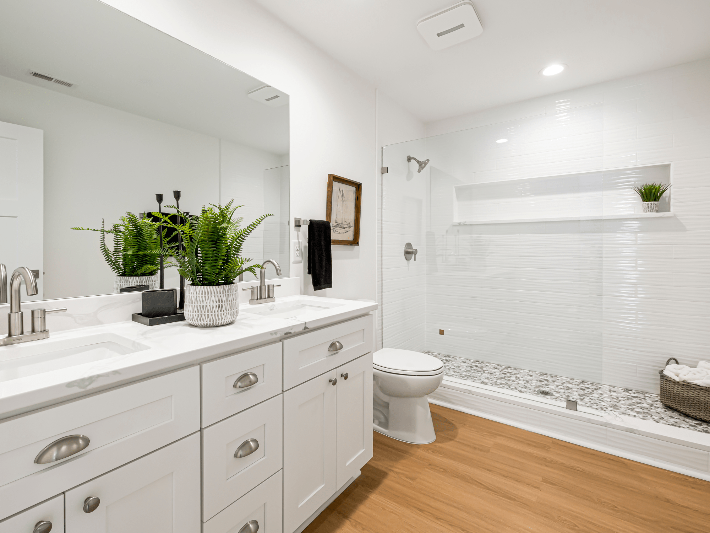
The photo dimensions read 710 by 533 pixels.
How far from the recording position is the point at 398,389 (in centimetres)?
202

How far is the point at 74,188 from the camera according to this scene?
114cm

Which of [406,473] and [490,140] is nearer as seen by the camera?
[406,473]

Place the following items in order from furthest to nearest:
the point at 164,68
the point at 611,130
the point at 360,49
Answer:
the point at 611,130 > the point at 360,49 > the point at 164,68

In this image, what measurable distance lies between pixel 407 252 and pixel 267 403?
2.00 meters

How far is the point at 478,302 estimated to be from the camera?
2682 millimetres

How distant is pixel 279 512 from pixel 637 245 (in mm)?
2890

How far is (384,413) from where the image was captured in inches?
87.5

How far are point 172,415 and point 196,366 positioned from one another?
13 cm

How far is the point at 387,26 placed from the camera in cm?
197

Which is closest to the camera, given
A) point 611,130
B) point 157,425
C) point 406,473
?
point 157,425

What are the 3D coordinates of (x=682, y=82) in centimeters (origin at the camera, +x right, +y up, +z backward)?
(227, 127, -241)

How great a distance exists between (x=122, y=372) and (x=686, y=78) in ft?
11.8

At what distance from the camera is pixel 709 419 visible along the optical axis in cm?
203

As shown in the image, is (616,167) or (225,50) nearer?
(225,50)

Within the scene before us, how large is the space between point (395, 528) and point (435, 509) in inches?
8.6

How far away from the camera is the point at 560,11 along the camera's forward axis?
1846 mm

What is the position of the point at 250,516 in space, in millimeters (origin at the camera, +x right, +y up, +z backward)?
(-328, -779, -1064)

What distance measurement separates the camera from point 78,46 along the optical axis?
1.17 meters

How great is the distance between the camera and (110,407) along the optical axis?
2.41 ft

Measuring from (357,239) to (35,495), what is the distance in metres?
2.07

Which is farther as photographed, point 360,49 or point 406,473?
point 360,49

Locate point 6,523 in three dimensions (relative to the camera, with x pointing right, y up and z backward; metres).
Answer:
(-0.63, -0.46, -0.61)
